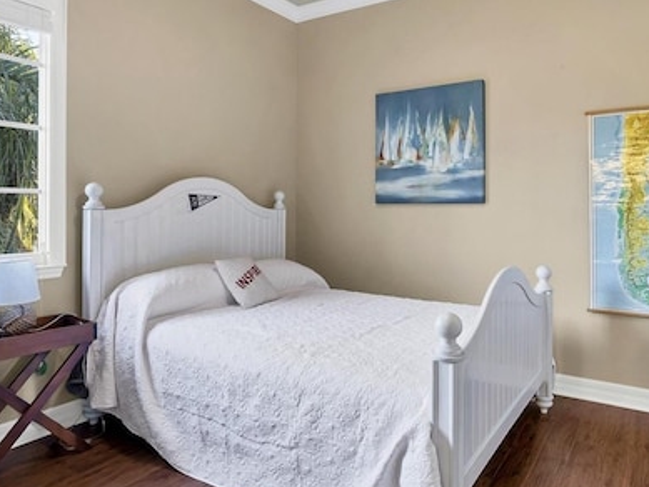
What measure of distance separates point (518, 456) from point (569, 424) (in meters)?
0.54

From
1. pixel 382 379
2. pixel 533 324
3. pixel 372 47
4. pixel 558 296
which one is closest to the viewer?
pixel 382 379

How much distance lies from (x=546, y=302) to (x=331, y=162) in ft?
6.63

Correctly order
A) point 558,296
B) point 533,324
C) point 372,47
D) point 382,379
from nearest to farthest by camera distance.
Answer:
point 382,379, point 533,324, point 558,296, point 372,47

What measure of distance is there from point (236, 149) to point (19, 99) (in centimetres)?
144

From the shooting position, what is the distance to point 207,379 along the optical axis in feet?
7.55

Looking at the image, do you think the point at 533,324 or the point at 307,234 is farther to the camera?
the point at 307,234

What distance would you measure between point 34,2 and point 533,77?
2916mm

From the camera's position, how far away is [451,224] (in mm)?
3601

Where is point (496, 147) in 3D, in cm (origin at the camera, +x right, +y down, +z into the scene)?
(118, -66, 339)

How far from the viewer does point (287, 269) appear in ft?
11.6

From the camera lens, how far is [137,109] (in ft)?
10.2

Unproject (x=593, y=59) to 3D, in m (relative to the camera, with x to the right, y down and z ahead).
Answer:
(1.67, -1.15, 3.02)

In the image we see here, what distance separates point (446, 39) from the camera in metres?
3.54

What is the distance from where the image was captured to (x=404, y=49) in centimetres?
373

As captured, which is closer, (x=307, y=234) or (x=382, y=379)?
(x=382, y=379)

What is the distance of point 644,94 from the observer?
287 cm

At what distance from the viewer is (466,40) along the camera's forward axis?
3.46 m

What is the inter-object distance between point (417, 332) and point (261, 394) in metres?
0.80

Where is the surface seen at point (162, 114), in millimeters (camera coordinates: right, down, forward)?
(-1018, -824, 3253)

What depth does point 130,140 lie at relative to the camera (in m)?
3.10

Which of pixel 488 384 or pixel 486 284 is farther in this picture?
pixel 486 284

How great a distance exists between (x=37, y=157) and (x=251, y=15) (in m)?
1.93
